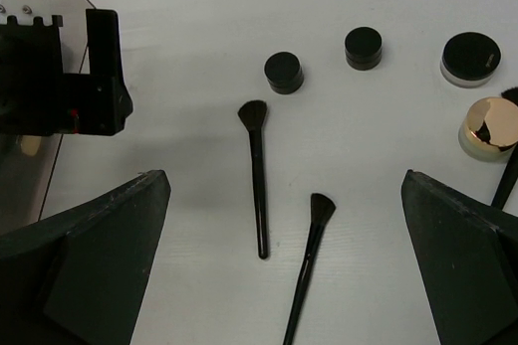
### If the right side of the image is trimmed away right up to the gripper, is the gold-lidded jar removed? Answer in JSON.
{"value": "yes"}

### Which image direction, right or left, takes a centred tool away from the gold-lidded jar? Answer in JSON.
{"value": "left"}

